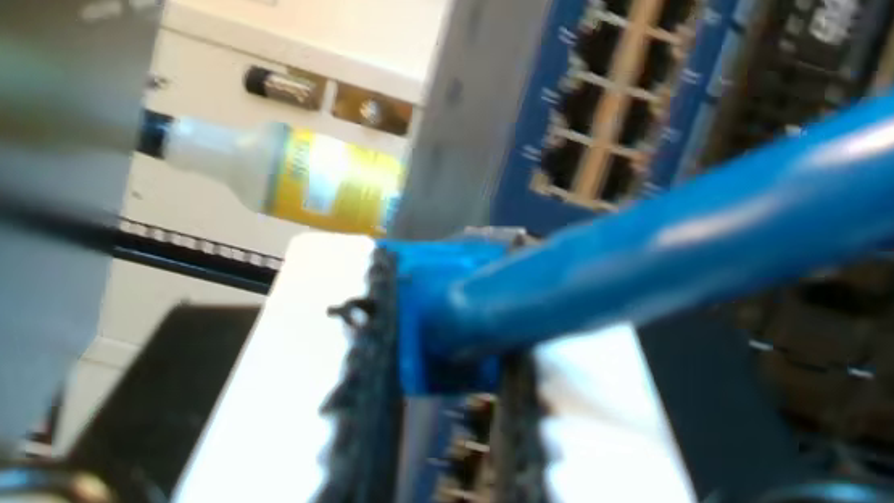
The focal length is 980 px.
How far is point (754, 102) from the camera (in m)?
0.23
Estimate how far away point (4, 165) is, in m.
0.36
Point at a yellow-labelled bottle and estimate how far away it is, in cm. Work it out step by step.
Location: (311, 173)
Edge pixels: (257, 212), (282, 122)
Apparent size = sqrt((282 - 257)^2 + (212 - 122)^2) = 93 px
True size ≈ 6.8 cm
Distance from the camera = focal length * true size / apparent size = 980 * 6.8 / 93 = 71.7 cm
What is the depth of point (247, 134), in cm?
71.6
